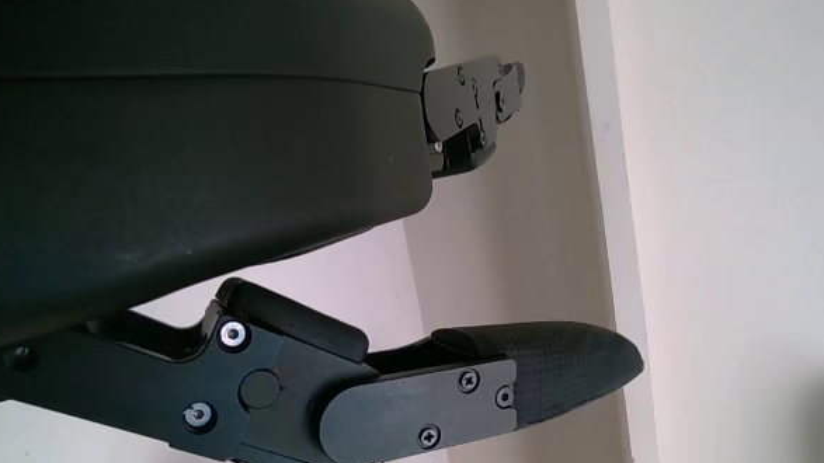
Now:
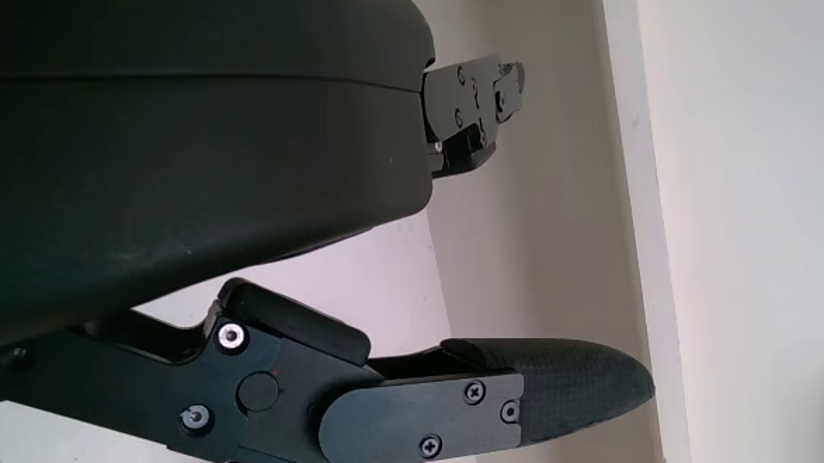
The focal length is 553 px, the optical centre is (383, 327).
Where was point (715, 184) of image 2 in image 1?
[683, 189]
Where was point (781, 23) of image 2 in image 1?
[746, 33]
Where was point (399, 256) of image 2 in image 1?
[372, 254]
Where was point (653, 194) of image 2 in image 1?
[623, 197]
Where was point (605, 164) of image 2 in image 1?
[577, 167]
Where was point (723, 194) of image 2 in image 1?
[691, 199]
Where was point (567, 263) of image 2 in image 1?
[539, 264]
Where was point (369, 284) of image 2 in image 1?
[341, 282]
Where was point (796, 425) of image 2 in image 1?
[759, 426]
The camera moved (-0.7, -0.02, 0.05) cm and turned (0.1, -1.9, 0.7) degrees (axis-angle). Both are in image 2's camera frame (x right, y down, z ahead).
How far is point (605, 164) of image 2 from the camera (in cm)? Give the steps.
Same point in image 1: (577, 167)
Lens distortion: small
Without the rotation = (577, 167) rotated by (-0.1, 1.9, -0.7) degrees = (596, 164)
Shift in x = 596 - 605 = -9 px, too small to triangulate
Depth by eye ≈ 43.1 cm
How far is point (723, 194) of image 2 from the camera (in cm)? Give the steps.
Same point in image 1: (691, 199)
Lens distortion: small
Without the rotation = (691, 199) rotated by (-0.1, 1.9, -0.7) degrees = (714, 194)
Shift in x = 714 - 723 = -9 px, too small to triangulate
Depth by eye ≈ 42.9 cm
